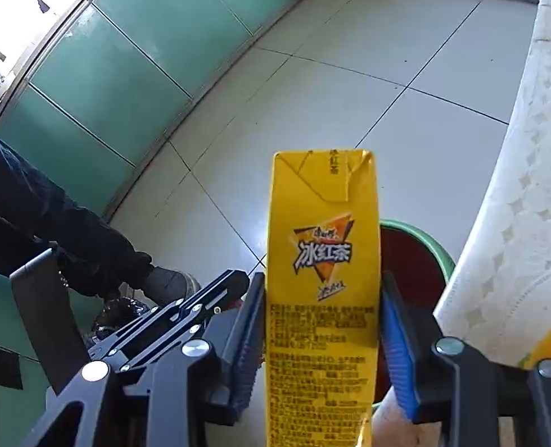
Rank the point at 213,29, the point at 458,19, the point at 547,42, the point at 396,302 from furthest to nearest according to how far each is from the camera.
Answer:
the point at 213,29, the point at 458,19, the point at 547,42, the point at 396,302

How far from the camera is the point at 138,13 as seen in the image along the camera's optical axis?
114.7cm

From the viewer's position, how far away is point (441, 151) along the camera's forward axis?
674mm

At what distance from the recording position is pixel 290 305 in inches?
4.33

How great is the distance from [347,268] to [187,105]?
1551mm

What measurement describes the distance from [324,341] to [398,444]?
84 millimetres

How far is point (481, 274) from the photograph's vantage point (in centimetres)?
14.5

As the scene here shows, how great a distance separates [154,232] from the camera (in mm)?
1242

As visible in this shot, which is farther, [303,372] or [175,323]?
[175,323]

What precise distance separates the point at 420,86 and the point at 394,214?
1.206 ft

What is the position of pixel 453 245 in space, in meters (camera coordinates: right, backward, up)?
(0.328, -0.583, -0.045)

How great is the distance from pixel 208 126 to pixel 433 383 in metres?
1.381

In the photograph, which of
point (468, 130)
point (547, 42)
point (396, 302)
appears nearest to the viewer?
point (396, 302)

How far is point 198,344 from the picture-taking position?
0.081 metres

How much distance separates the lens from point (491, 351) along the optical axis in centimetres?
12.7

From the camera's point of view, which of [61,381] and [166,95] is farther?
[166,95]

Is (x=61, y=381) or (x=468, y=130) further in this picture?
(x=468, y=130)

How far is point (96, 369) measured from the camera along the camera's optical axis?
7.1 cm

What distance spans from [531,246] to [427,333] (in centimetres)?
9.9

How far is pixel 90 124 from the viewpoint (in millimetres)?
1307

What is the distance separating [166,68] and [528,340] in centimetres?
154.4

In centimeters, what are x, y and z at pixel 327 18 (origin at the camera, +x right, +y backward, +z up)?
(18.9, -121.2, 82.8)

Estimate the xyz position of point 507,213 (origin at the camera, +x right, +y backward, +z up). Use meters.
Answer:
(0.117, -0.147, 0.003)
